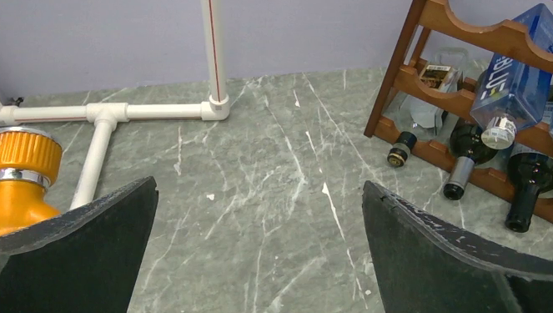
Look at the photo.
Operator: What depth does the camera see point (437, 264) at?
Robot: About 0.083 meters from the camera.
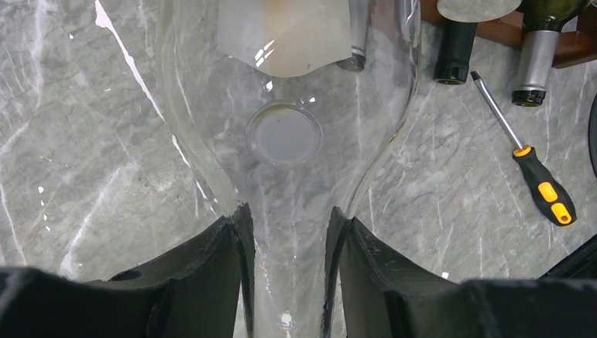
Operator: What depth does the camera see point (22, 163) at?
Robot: About 0.248 meters from the camera.
